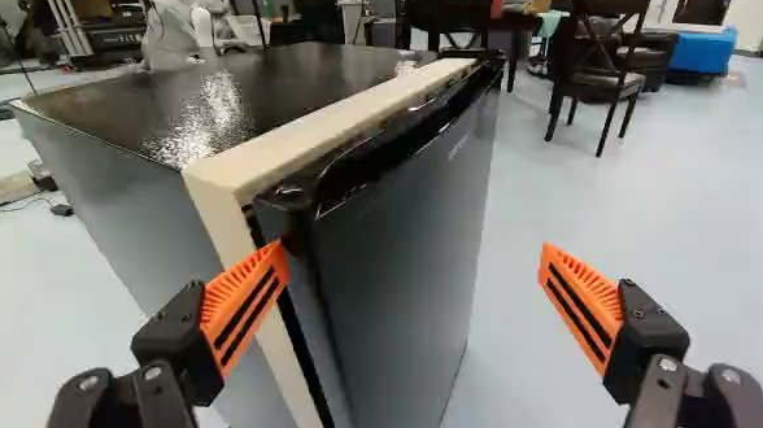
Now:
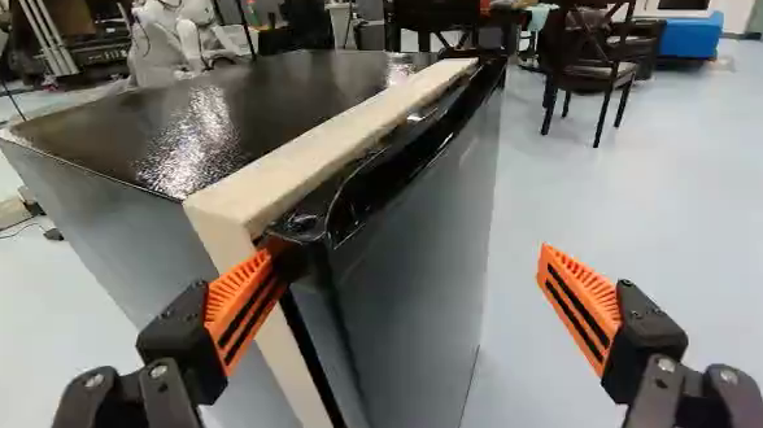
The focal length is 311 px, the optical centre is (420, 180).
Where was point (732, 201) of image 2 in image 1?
[731, 218]
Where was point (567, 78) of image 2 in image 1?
[573, 86]
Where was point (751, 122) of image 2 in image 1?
[757, 140]
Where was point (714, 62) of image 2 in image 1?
[725, 78]
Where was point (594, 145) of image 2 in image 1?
[598, 154]
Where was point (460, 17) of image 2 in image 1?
[470, 19]
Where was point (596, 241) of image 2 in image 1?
[591, 249]
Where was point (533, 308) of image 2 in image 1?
[523, 310]
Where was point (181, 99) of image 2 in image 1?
[190, 82]
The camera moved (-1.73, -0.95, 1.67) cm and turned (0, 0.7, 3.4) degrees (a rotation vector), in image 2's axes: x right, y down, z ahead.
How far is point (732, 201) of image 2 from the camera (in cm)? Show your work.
Same point in image 1: (731, 218)
Lens distortion: small
Without the rotation = (731, 218) rotated by (0, -0.7, -3.4) degrees = (725, 199)
Disparity in x = 725 - 732 = -7 px, too small to triangulate
Estimated depth ≈ 143.1 cm
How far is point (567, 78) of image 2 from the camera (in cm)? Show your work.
Same point in image 1: (573, 86)
Lens distortion: small
Without the rotation = (573, 86) rotated by (0, -0.7, -3.4) degrees = (563, 78)
Disparity in x = 563 - 567 = -4 px, too small to triangulate
Estimated depth ≈ 198.9 cm
